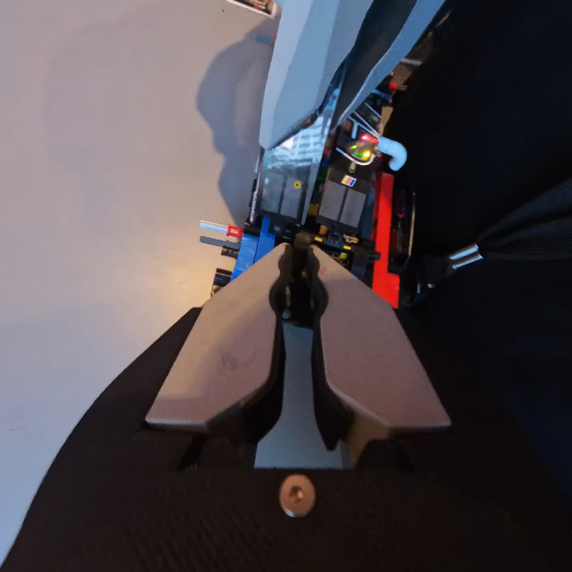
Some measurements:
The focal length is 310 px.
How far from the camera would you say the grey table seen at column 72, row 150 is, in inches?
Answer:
7.4 in.
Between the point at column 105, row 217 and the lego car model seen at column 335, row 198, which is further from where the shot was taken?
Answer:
The point at column 105, row 217.
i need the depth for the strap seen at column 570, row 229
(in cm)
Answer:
11.4 cm.
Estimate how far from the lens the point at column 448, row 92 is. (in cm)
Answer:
16.7 cm.
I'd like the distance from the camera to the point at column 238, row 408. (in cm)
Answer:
6.8 cm.
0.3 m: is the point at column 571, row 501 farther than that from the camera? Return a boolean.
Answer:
False
